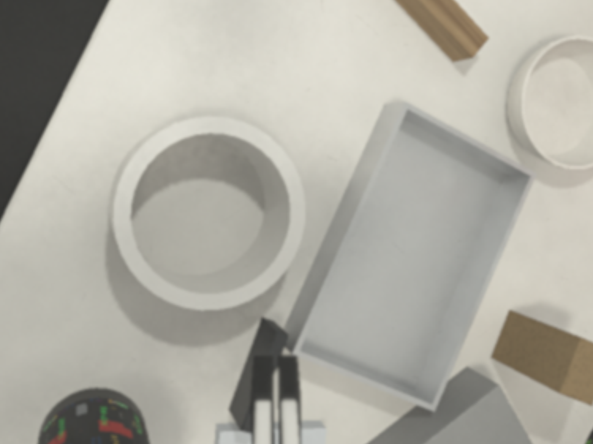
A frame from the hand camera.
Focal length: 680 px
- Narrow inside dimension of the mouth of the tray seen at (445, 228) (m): 0.087
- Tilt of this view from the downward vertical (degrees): 19
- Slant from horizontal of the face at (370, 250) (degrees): 0
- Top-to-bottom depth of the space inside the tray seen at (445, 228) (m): 0.023
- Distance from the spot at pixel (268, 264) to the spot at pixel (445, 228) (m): 0.128
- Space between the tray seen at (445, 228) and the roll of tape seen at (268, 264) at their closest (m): 0.029
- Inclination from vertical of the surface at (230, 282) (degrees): 0
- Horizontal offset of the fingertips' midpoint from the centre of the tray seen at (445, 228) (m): 0.133
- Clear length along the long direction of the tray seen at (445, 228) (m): 0.142
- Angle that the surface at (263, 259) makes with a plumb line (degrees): 1
